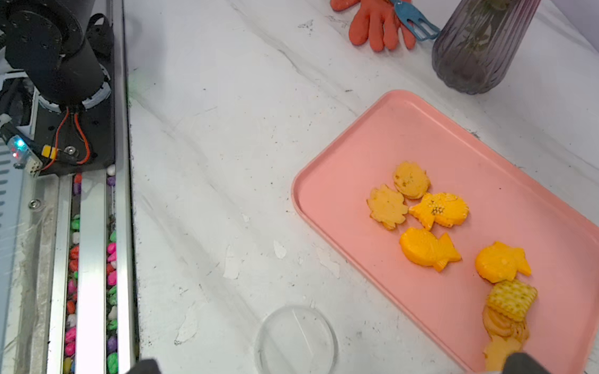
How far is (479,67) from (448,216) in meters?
0.202

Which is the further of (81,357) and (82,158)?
(82,158)

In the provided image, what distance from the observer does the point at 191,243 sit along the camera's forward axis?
347 mm

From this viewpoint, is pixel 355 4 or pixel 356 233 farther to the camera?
pixel 355 4

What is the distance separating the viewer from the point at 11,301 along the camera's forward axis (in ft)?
1.036

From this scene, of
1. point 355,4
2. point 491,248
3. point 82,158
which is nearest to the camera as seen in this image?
point 491,248

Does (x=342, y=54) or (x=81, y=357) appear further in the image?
(x=342, y=54)

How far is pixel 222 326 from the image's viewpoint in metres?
0.315

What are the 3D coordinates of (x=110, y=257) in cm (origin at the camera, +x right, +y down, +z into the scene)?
(-16.9, 5.9, 34.3)

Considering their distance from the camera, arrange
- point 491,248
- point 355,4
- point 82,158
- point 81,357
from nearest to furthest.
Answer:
1. point 81,357
2. point 491,248
3. point 82,158
4. point 355,4

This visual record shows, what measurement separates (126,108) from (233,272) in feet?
0.743

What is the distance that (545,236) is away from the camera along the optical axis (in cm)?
36.9

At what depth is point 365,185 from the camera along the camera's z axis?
0.386 meters

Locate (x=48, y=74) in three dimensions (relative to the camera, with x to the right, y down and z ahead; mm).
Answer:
(-239, -102, 362)

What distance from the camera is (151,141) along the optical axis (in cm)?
39.9

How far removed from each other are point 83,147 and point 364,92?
321 millimetres

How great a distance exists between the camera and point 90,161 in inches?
14.65

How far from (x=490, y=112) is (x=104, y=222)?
47.0cm

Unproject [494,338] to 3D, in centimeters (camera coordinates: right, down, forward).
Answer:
(17.3, 12.4, 30.5)

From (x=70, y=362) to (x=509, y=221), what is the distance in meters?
0.427

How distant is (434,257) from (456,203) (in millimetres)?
65

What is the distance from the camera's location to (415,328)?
32.1cm

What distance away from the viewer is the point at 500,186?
397mm
